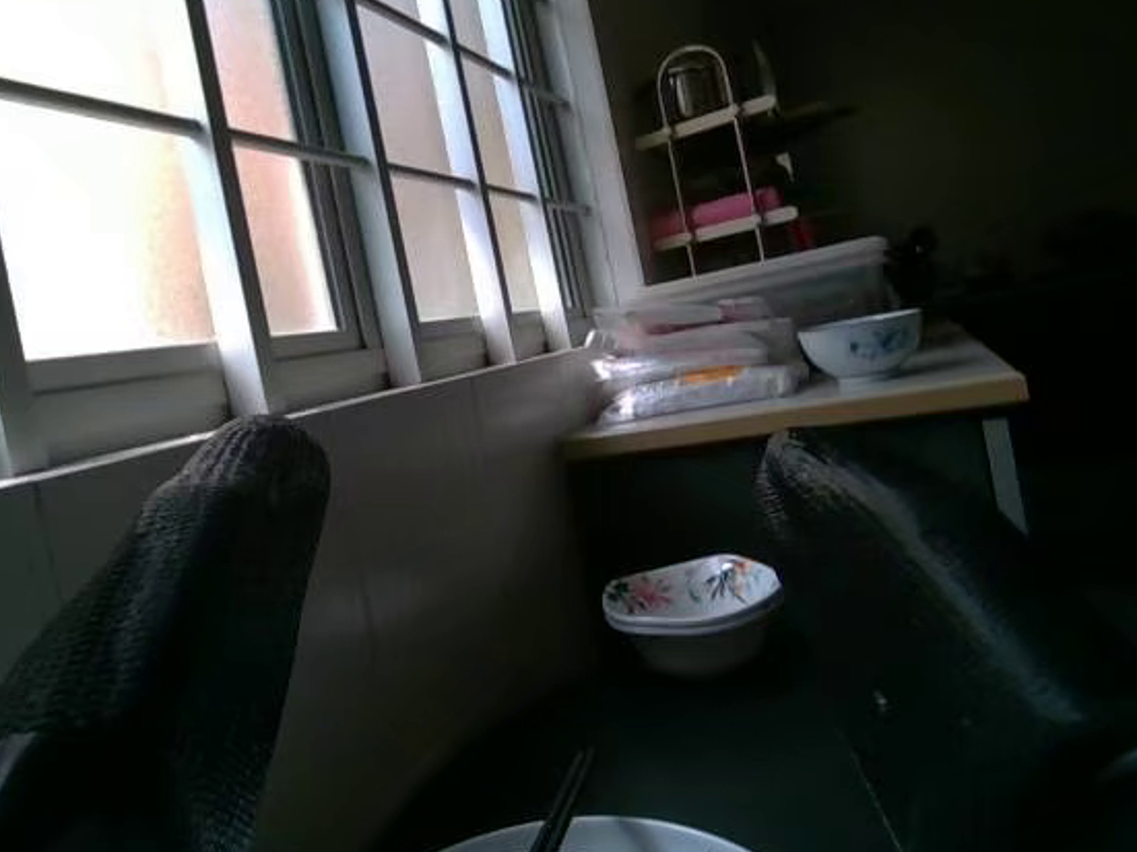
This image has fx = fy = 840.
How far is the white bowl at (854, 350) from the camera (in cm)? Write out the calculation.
Real span ~ 10.1 cm
Opposite edges: (810, 358), (918, 340)
Apparent span = sqrt((918 - 810)**2 + (358 - 340)**2) = 109 px
Depth = focal length * real span / apparent span = 840 * 10.1 / 109 = 77.8 cm
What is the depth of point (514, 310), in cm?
102.6
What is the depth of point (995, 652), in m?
0.06
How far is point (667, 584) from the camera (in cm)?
71.6
